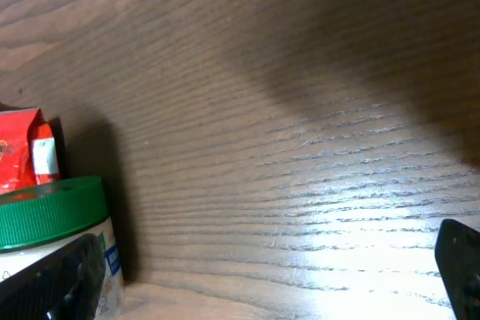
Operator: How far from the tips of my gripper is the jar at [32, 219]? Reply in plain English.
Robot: Straight-line range from the fingertips to the jar at [32, 219]: 13.7 centimeters.
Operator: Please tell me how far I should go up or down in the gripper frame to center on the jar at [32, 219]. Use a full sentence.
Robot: The TCP, moving up or down in the gripper frame to center on the jar at [32, 219], needs to go 3.8 centimeters down.
